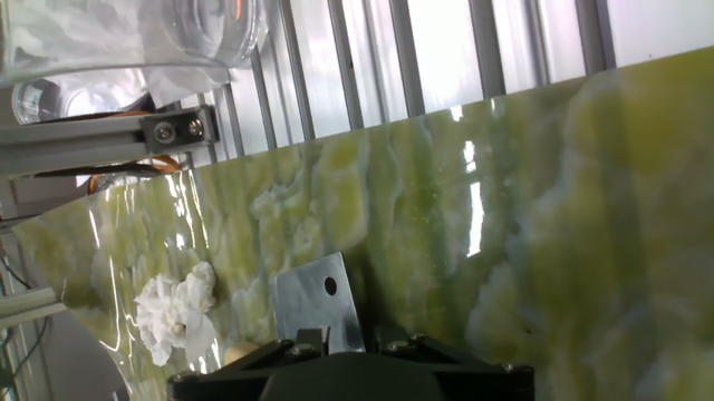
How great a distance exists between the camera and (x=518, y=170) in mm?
191

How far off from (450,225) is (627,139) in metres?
0.080

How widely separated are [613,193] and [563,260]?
31mm

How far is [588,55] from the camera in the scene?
0.549ft

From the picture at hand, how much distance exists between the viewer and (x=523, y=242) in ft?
0.638

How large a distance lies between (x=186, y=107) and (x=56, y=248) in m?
0.302

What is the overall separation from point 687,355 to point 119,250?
1.775 feet

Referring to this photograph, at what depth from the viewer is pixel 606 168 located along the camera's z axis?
6.60 inches

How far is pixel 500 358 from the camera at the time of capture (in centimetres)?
21.2

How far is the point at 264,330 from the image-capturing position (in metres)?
0.359

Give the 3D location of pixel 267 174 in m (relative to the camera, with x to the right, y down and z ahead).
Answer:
(-0.060, -0.014, 0.321)

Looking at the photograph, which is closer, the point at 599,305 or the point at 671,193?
the point at 671,193

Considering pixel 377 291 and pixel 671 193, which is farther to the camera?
pixel 377 291

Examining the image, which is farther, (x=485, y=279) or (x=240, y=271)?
(x=240, y=271)

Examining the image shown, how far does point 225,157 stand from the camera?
1.183 feet

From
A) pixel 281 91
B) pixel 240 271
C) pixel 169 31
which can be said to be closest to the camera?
pixel 281 91

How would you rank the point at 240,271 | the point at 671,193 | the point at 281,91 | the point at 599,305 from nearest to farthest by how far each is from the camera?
the point at 671,193, the point at 599,305, the point at 281,91, the point at 240,271

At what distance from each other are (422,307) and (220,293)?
0.217m

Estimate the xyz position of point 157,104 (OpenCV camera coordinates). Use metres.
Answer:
(-0.139, -0.063, 0.348)

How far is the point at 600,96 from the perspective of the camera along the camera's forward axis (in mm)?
165

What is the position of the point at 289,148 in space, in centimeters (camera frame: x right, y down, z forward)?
(-4.2, -2.8, 29.9)

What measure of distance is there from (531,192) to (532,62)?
0.047 metres

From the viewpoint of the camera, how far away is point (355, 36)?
245 mm
